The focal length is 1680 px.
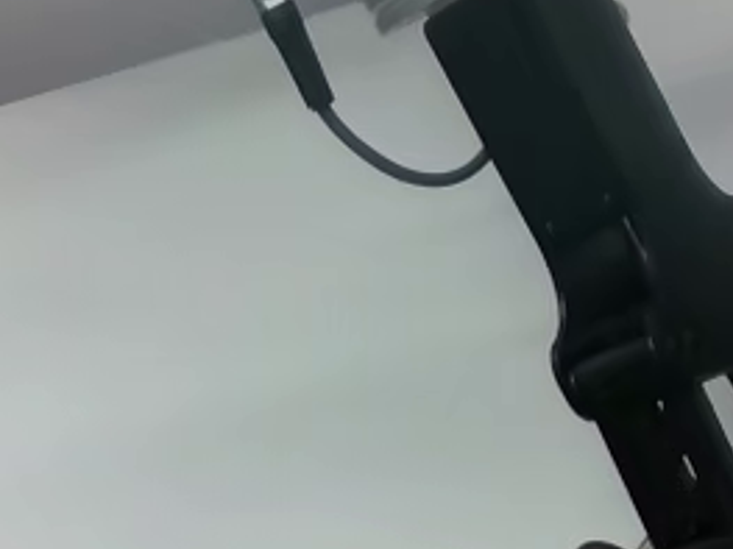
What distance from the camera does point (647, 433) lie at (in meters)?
0.351

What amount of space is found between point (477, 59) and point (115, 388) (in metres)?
0.236

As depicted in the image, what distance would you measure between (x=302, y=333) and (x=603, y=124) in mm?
219

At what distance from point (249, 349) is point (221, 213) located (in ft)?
0.279

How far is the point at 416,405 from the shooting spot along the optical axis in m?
0.498

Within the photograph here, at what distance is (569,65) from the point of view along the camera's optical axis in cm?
33.5

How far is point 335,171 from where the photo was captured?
61.5 centimetres

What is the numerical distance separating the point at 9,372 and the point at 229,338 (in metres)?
0.076

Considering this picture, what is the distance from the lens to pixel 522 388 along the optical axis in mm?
493

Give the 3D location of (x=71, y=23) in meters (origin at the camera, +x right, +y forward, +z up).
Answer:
(-0.133, 0.772, 0.113)

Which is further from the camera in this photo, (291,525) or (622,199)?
(291,525)

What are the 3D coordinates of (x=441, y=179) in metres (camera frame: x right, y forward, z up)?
(0.026, 0.588, 0.033)

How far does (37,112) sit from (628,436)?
1.354 ft

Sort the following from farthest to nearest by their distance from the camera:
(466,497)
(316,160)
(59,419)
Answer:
(316,160) > (59,419) > (466,497)

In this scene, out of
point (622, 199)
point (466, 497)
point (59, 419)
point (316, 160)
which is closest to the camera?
point (622, 199)

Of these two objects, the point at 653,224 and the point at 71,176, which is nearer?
the point at 653,224

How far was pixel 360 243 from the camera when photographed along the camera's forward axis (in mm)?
574

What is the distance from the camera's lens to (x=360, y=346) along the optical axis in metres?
0.528

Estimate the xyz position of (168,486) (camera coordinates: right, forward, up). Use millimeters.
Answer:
(-58, 493, -62)

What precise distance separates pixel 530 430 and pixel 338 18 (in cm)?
28.7

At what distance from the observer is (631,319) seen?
0.343 metres

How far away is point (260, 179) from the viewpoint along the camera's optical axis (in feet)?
2.044

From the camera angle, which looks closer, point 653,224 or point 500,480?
point 653,224
